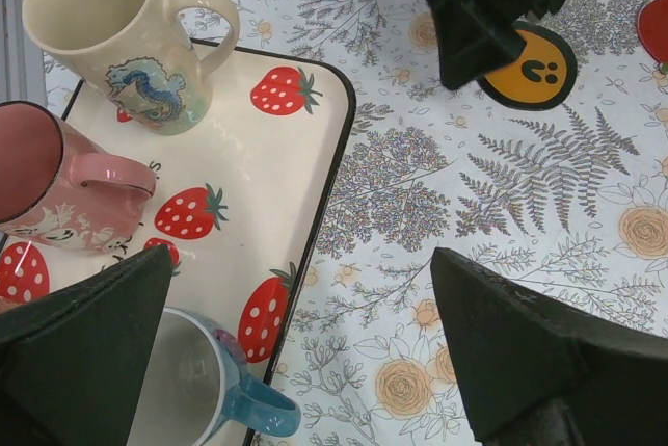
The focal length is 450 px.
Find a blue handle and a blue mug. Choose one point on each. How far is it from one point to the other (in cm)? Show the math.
Blue handle: pixel (262, 410), depth ≈ 24.7 cm
Blue mug: pixel (201, 389), depth ≈ 33.1 cm
Gap in the image plane ≈ 5.9 cm
Depth gap = 33.1 - 24.7 = 8.4 cm
Distance = sqrt(gap in the image plane^2 + depth gap^2) = sqrt(5.9^2 + 8.4^2) = 10.3 cm
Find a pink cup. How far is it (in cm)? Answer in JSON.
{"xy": [32, 181], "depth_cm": 34.1}
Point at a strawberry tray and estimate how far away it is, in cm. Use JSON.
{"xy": [249, 165], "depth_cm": 38.8}
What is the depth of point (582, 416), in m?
0.069
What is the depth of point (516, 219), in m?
0.344
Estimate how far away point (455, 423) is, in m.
0.310
